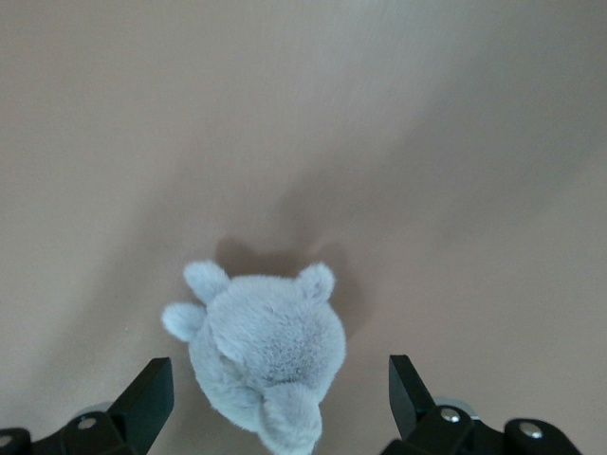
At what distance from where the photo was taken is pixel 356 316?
25.3 cm

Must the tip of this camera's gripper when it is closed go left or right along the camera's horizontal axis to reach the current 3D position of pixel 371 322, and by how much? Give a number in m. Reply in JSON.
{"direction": "right", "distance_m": 0.056}

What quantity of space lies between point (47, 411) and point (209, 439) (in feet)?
0.393

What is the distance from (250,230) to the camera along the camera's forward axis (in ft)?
0.802

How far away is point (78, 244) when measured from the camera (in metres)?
0.245

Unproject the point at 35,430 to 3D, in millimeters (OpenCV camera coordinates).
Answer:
(-200, 150, 270)

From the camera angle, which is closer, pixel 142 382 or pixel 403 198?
pixel 142 382

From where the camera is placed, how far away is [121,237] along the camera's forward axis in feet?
0.800

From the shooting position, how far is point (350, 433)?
10.46 inches

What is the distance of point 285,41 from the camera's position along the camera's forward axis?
224 mm

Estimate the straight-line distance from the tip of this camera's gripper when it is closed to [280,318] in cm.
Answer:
2.1

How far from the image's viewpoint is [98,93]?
0.761 feet

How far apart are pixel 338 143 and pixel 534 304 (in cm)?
17.2

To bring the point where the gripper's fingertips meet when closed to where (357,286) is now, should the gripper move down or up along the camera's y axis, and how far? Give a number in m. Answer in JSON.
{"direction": "up", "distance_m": 0.021}

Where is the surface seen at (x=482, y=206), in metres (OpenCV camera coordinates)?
(0.115, -0.015, 0.237)

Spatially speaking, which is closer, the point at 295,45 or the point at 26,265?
the point at 295,45

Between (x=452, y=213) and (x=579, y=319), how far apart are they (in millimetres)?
116

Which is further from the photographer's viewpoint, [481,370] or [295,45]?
[481,370]

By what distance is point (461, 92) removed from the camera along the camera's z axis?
22.6 centimetres

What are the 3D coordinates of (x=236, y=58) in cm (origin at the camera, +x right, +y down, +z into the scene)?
(-4.3, -10.6, 22.6)

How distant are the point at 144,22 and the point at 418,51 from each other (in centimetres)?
16.9

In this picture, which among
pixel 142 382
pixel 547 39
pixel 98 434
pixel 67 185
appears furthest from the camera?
pixel 67 185

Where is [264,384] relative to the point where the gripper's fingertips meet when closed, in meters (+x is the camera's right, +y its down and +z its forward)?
(-0.009, 0.013, 0.008)

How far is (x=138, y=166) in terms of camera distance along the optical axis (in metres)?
0.239

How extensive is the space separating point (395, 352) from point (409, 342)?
0.012 metres

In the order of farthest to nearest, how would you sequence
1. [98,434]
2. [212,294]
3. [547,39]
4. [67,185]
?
[67,185]
[547,39]
[212,294]
[98,434]

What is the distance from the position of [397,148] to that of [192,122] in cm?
13.2
